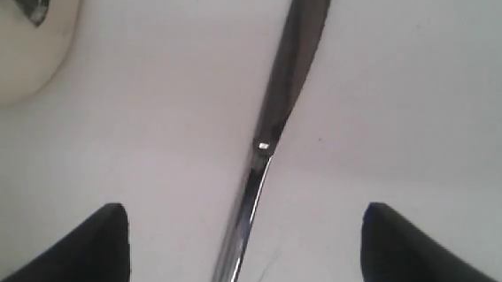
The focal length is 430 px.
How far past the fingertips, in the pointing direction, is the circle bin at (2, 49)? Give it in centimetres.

8.0 centimetres

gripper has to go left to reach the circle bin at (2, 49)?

yes

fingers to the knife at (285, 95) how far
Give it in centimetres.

9.1 centimetres

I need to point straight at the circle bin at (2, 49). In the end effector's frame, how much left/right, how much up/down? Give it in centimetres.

left 10.0 centimetres / up 3.5 centimetres

